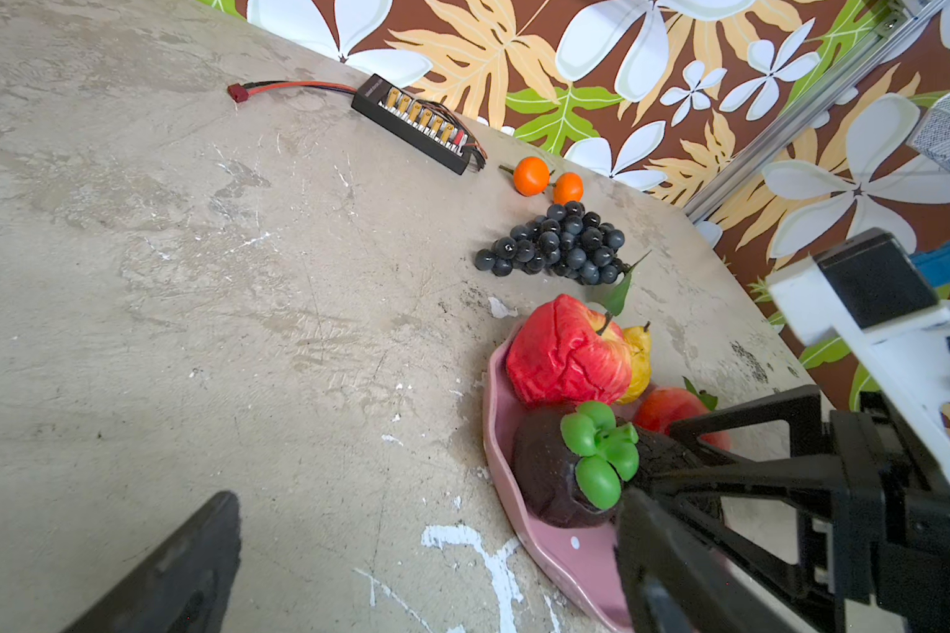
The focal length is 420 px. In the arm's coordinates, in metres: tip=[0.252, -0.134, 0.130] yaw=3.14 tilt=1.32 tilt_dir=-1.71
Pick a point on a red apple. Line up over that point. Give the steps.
Red apple: at (566, 364)
Where the gripper would land: (292, 621)
Gap right in the picture ≈ 0.120 m
Gap up in the picture ≈ 0.115 m
Picture right, in the arm's axes = (cos(yaw), sin(yaw)) = (cos(3.14), sin(3.14)) = (-1.000, 0.002)
Picture up, in the arm's axes = (-sin(yaw), cos(yaw)) = (-0.002, -1.000)
Move = gap right · picture right + gap up · picture up = 0.120 · (-1.000, 0.002) + 0.115 · (-0.002, -1.000) = (-0.120, -0.115) m
Goal = tip + move = (0.252, -0.134) + (-0.120, -0.115) = (0.132, -0.249) m
Length of the move = √((-0.120)² + (-0.115)²) = 0.166 m
Lined up before the move (within 0.02 m)? 0.166 ≥ 0.02, so no
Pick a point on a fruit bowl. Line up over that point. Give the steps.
Fruit bowl: at (550, 542)
Where the gripper would land: (292, 621)
Gap right in the picture ≈ 0.131 m
Gap up in the picture ≈ 0.041 m
Picture right, in the arm's axes = (cos(yaw), sin(yaw)) = (cos(3.14), sin(3.14)) = (-1.000, 0.002)
Picture up, in the arm's axes = (-sin(yaw), cos(yaw)) = (-0.002, -1.000)
Move = gap right · picture right + gap up · picture up = 0.131 · (-1.000, 0.002) + 0.041 · (-0.002, -1.000) = (-0.131, -0.041) m
Goal = tip + move = (0.252, -0.134) + (-0.131, -0.041) = (0.121, -0.175) m
Length of the move = √((-0.131)² + (-0.041)²) = 0.137 m
Lined up before the move (within 0.02 m)? 0.137 ≥ 0.02, so no
